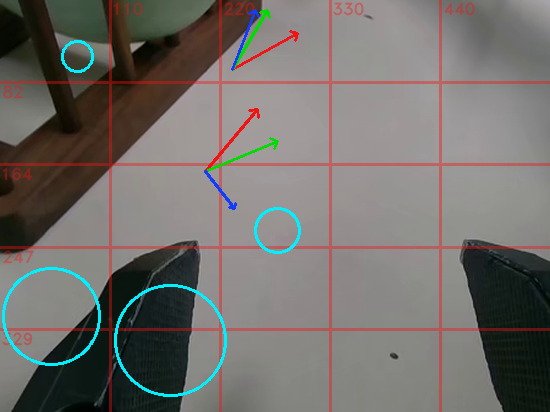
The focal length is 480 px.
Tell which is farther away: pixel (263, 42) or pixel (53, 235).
pixel (263, 42)
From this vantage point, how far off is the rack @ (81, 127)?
approx. 18.5cm
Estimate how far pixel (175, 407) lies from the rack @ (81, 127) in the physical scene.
approx. 13.4cm
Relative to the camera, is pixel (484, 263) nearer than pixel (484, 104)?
yep
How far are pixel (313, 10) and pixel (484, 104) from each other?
approx. 11.9cm
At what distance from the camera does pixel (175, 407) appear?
approx. 8.3cm
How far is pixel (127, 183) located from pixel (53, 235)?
approx. 3.4cm
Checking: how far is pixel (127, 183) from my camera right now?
approx. 19.3cm
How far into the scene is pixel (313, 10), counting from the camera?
approx. 29.5cm
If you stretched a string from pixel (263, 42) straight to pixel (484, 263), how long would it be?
approx. 20.8cm
